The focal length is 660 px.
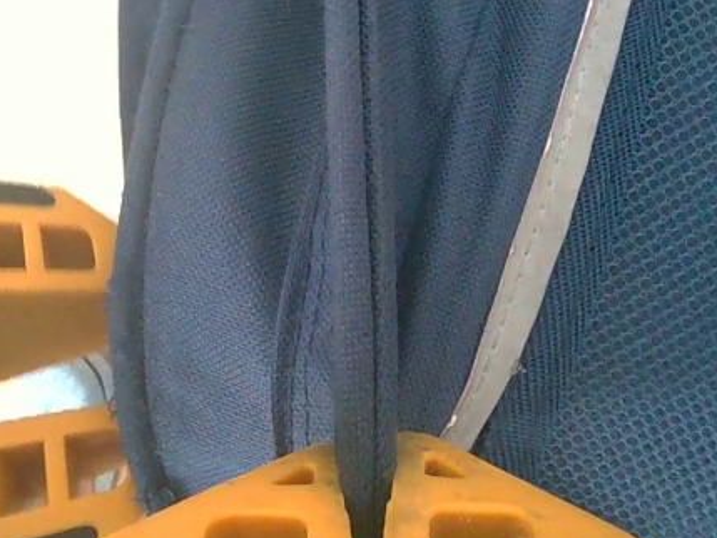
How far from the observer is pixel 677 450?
0.11m

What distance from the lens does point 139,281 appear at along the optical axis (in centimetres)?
13.1

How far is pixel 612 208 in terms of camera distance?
0.366ft

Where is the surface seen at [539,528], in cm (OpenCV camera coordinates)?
(1.9, 2.7, 6.8)

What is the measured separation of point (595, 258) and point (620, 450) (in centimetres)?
3.3

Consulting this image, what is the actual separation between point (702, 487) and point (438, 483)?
0.06m

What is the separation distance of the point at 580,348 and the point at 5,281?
107 mm

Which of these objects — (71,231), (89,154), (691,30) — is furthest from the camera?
(89,154)

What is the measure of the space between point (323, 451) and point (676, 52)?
87mm

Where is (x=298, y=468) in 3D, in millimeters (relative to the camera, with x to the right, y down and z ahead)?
(-7, 25, 83)

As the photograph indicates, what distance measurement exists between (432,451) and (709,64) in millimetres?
79

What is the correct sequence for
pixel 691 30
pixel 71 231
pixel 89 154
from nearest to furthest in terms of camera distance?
pixel 691 30
pixel 71 231
pixel 89 154

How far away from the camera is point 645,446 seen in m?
0.11

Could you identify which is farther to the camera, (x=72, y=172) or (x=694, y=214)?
(x=72, y=172)

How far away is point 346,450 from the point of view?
8.2cm

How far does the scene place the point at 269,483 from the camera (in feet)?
0.26

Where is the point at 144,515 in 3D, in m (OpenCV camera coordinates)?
(-0.038, 0.044, 0.119)

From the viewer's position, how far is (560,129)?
11.0cm

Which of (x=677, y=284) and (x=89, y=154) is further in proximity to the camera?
(x=89, y=154)

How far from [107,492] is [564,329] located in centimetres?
8.3

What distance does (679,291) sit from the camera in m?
0.11

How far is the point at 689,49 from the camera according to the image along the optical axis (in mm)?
108

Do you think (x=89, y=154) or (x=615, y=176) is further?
(x=89, y=154)
